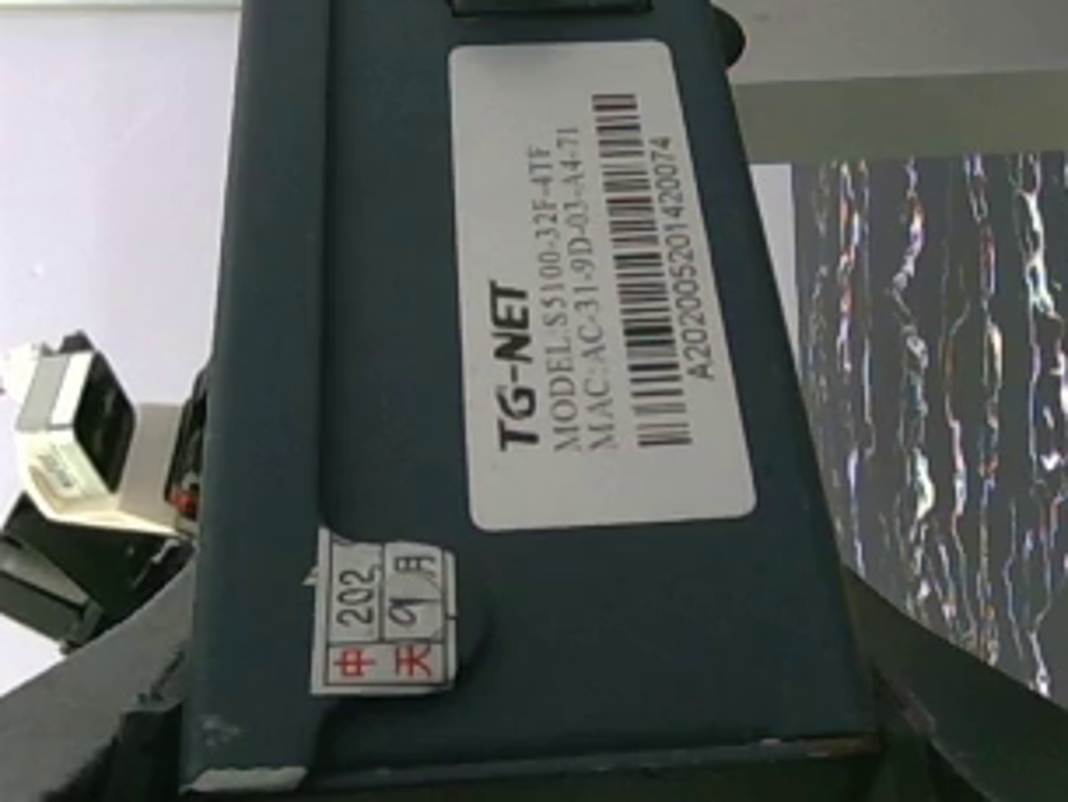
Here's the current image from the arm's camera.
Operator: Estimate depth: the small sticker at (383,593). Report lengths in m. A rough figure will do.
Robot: About 0.09 meters
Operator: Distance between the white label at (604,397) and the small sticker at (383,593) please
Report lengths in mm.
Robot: About 22 millimeters
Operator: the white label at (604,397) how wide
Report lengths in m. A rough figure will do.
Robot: About 0.02 meters
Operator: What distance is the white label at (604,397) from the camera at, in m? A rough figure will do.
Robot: About 0.10 meters
